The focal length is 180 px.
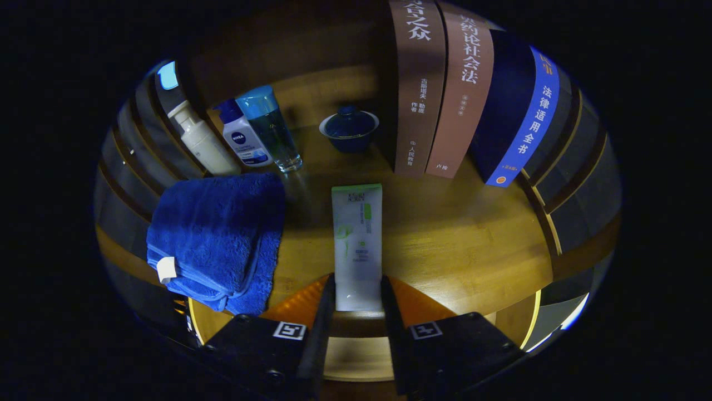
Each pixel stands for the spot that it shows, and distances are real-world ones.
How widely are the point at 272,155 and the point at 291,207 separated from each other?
8.1cm

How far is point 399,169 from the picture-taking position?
0.206 meters

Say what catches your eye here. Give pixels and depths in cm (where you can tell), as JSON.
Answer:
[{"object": "wooden countertop", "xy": [461, 245], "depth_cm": 15.9}, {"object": "blue-capped white bottle", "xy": [242, 136], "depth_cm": 18.6}, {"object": "white pump bottle", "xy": [201, 139]}, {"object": "clear blue bottle", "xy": [272, 131]}, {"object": "folded blue towel", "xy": [220, 236], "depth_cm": 11.7}, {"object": "blue lidded bowl", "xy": [349, 129], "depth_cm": 19.6}]

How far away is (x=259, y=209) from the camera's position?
0.150 meters

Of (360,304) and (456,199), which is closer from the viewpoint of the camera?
(360,304)

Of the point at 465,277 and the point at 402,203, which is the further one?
the point at 402,203

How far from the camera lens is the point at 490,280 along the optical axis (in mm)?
133

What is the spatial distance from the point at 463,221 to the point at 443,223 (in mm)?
25

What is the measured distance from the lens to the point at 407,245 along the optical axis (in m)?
0.166

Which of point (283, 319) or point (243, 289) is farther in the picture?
point (243, 289)

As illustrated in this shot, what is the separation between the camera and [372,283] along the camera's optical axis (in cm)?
14.1

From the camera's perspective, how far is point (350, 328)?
0.128m

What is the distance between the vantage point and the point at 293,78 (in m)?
0.200

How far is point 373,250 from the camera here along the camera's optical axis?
15.1 centimetres

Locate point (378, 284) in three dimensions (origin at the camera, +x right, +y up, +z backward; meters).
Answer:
(0.015, -0.074, -0.140)

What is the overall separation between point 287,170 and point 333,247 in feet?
0.451

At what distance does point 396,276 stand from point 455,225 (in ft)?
0.283

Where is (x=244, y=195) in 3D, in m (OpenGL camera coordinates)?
(-0.106, 0.013, -0.143)
